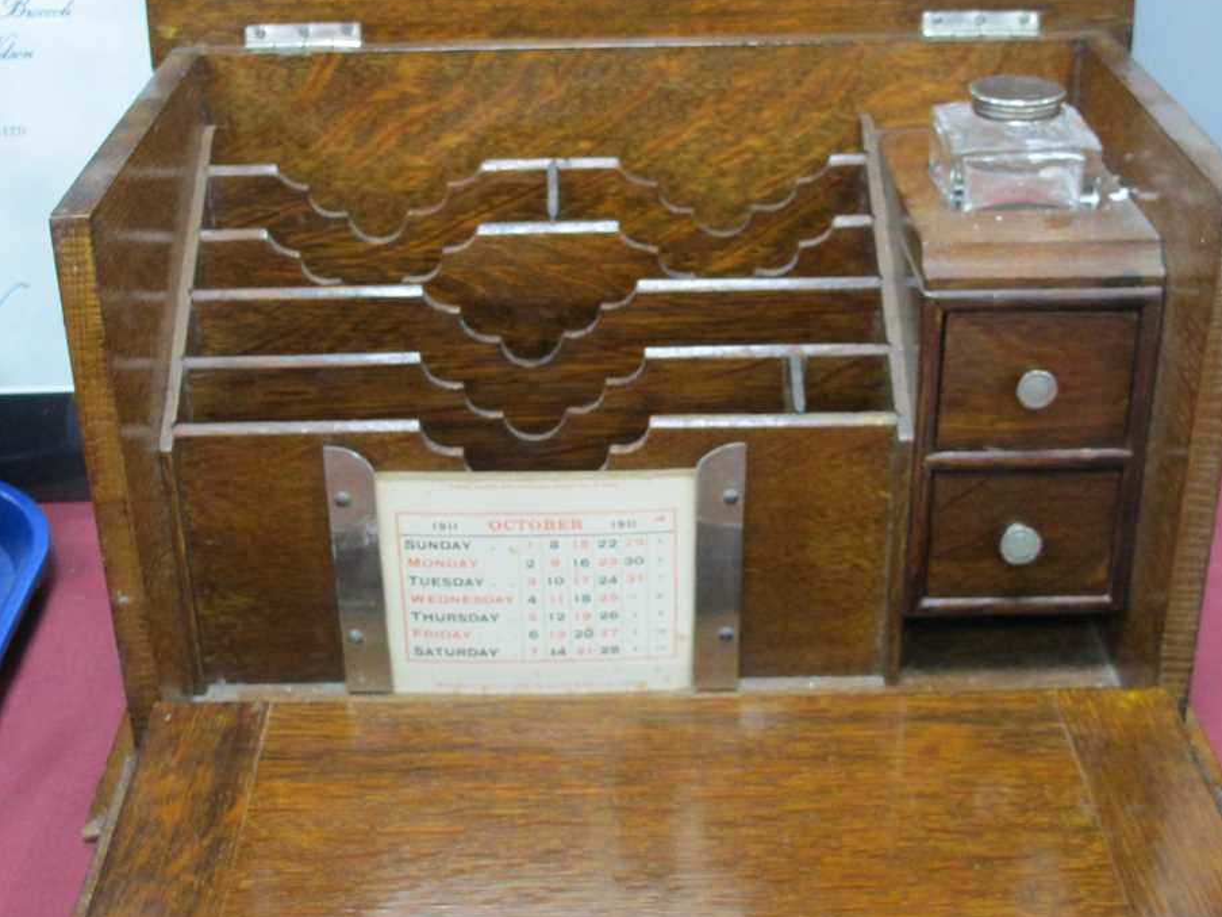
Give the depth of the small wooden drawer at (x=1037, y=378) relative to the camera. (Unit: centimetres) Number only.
86.5
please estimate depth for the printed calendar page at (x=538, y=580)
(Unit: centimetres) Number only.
86.1
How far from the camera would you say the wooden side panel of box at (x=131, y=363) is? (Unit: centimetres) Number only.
84.1
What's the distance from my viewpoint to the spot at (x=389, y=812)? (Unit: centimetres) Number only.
82.8
